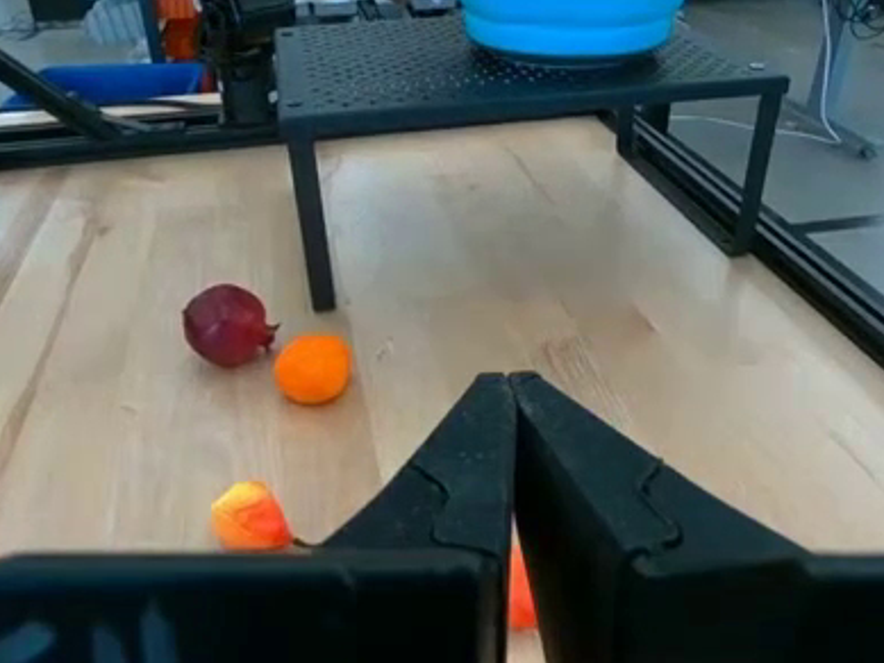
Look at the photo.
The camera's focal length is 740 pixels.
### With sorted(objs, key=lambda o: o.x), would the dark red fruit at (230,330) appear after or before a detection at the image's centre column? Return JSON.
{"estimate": "before"}

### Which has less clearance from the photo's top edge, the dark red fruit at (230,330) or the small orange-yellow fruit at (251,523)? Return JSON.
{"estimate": "the dark red fruit"}

